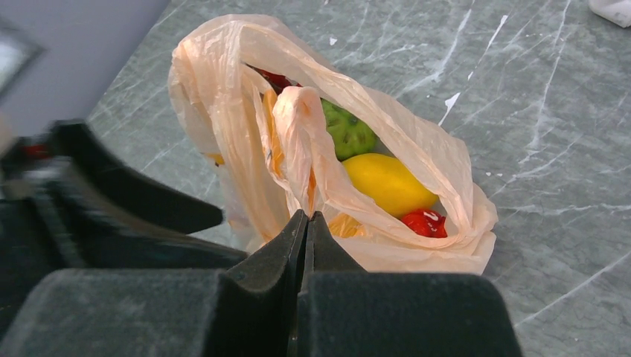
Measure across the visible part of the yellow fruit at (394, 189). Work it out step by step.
Actual size ≈ 7.3 cm
Opposite edges: (358, 155), (414, 209)
Apparent size = sqrt((414 - 358)^2 + (209 - 155)^2) = 78 px
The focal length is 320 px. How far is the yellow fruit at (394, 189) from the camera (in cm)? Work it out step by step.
Distance = focal length * actual size / apparent size = 320 * 7.3 / 78 = 29.9 cm
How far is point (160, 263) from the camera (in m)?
0.171
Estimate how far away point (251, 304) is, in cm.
4.4
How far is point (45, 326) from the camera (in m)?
0.030
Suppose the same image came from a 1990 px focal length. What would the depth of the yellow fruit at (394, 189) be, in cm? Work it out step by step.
Distance = focal length * actual size / apparent size = 1990 * 7.3 / 78 = 186.2 cm
